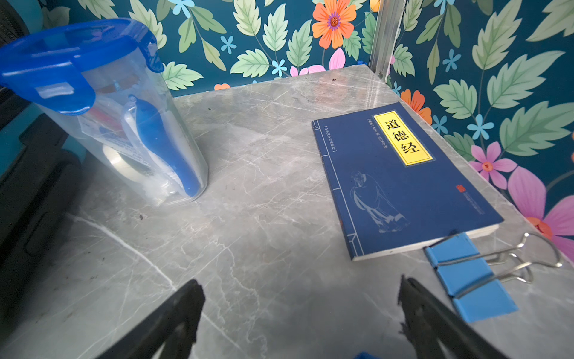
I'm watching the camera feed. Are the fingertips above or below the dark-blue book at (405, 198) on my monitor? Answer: The fingertips appear below the dark-blue book at (405, 198) in the 2D image.
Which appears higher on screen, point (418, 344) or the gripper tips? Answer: The gripper tips are higher in the shot.
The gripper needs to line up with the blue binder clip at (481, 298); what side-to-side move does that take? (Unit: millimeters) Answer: Roughly 130 mm to the right for the blue binder clip at (481, 298).
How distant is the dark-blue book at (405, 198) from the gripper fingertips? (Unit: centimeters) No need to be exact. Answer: Approximately 15 cm.
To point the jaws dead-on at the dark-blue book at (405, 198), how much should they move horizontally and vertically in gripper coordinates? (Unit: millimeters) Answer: The alignment correction needed for the dark-blue book at (405, 198) in the gripper's own frame is 107 mm to the right and 21 mm down.
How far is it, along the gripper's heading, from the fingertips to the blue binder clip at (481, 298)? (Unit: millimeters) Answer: 26 mm in the pointing direction.
